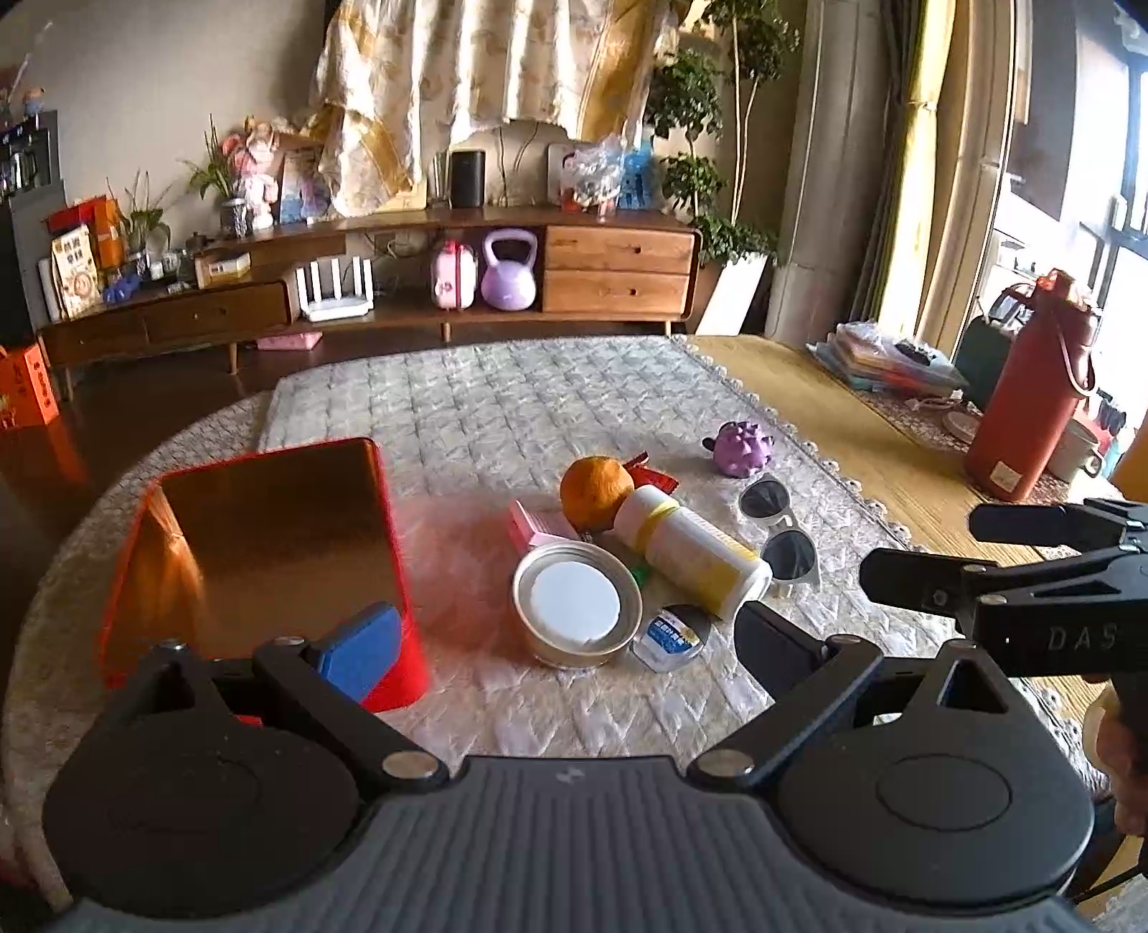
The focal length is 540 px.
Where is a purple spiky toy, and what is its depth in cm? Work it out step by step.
Position in the image: (743, 451)
Edges: (715, 464), (763, 434)
Span in the image = sqrt((763 - 715)^2 + (464 - 434)^2) = 57 px
Real span: about 5.0 cm
Depth = focal length * real span / span in the image = 540 * 5.0 / 57 = 47.4 cm
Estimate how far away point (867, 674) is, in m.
0.079
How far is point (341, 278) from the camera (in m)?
1.663
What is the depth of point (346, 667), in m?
0.108
